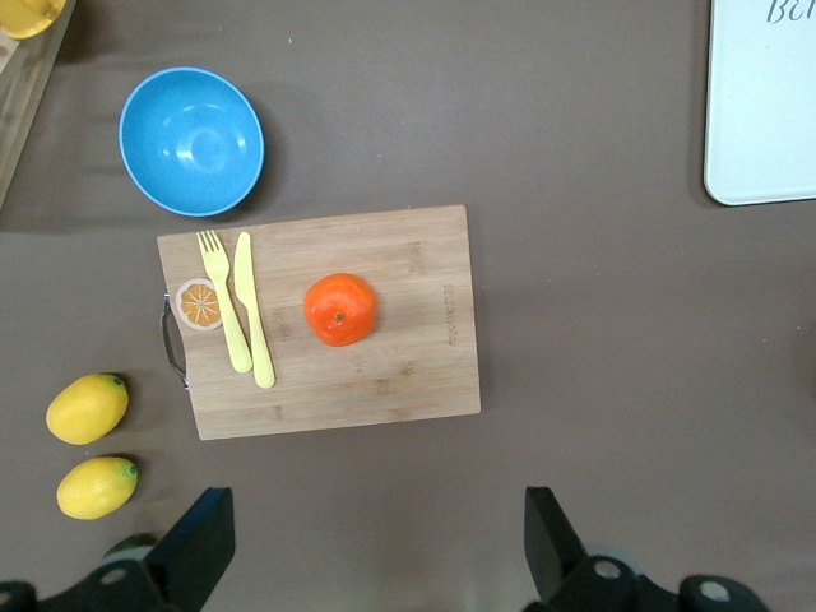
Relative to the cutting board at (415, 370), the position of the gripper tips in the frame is lower.
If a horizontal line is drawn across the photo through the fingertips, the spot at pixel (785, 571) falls below it.
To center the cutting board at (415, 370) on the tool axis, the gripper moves 13 mm to the right and 39 mm down.
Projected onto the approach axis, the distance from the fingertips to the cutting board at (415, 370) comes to 394 mm.
